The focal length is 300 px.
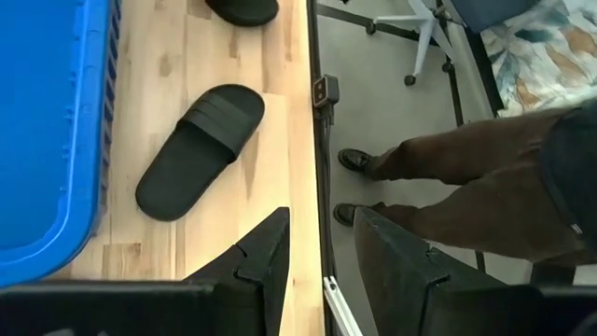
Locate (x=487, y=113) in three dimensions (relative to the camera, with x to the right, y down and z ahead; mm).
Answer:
(1251, -382, 2006)

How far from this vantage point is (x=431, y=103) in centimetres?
189.4

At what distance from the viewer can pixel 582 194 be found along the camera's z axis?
2.021 ft

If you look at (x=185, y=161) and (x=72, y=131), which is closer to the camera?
(x=72, y=131)

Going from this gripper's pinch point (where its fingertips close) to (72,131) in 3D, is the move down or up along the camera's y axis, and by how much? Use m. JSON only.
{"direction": "up", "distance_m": 0.049}

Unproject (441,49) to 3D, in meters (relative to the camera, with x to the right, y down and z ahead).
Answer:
(0.958, -0.824, 2.035)

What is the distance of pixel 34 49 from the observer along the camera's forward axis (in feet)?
1.286

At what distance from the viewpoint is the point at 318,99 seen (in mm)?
535

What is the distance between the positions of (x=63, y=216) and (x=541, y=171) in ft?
2.855

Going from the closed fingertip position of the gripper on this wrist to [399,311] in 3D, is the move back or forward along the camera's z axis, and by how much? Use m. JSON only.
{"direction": "back", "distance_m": 0.039}

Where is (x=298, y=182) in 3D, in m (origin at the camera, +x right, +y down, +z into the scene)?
(-0.002, 0.020, 0.519)

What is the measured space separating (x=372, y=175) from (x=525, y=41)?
129.5 cm

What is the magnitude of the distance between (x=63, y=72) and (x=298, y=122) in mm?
345

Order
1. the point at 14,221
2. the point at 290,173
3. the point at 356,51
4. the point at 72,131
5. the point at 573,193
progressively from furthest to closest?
the point at 356,51 > the point at 573,193 > the point at 290,173 > the point at 14,221 > the point at 72,131

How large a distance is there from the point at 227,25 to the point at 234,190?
0.933 ft

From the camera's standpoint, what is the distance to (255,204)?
1.575 feet

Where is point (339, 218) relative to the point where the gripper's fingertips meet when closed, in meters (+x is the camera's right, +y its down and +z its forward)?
(0.174, 0.211, 1.335)

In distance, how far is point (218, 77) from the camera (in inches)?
19.37

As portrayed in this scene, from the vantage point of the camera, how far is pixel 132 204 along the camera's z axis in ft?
1.339

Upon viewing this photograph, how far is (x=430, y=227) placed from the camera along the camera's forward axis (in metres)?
1.080

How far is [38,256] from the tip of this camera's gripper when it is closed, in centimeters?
21.3

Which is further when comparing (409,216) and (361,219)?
(409,216)

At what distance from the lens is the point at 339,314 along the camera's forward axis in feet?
1.589

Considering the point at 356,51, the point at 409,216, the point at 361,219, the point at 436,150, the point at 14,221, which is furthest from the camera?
the point at 356,51

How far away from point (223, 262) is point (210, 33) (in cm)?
51.8

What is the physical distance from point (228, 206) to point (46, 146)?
0.245m

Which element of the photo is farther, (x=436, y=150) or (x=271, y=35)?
(x=436, y=150)
